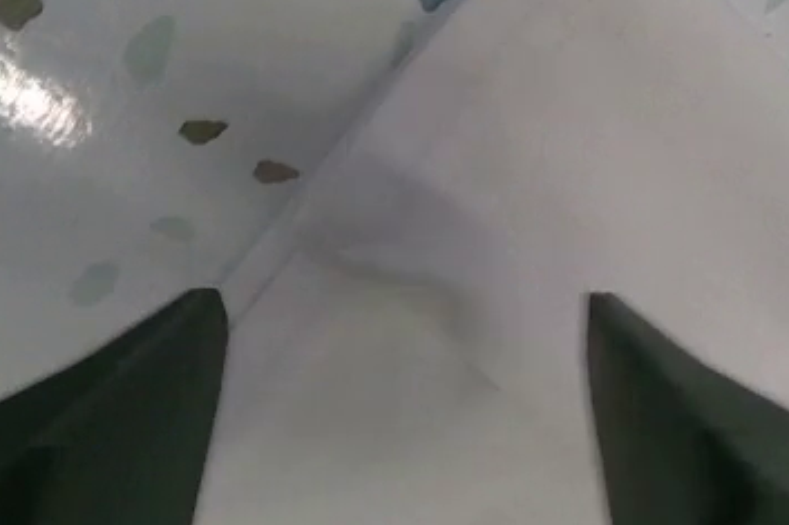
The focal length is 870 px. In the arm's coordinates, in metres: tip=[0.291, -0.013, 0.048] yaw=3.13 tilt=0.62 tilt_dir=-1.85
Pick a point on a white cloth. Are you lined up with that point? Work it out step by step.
White cloth: pixel (615, 137)
Spot straight below the gripper: (374, 237)
Offset right in the picture ≈ 0.053 m
Offset up in the picture ≈ 0.020 m
Picture right, in the arm's axes = (cos(yaw), sin(yaw)) = (cos(3.13), sin(3.13)) = (-1.000, 0.012)
Picture up, in the arm's axes = (-sin(yaw), cos(yaw)) = (-0.012, -1.000)
Move = offset right * picture right + offset up * picture up = 0.053 * (-1.000, 0.012) + 0.020 * (-0.012, -1.000) = (-0.053, -0.019) m
Goal = tip + move = (0.291, -0.013) + (-0.053, -0.019) = (0.238, -0.032) m
Distance to move = sqrt((-0.053)^2 + (-0.019)^2) = 0.056 m
Lined up (within 0.02 m)? 0.056 >= 0.02, so no
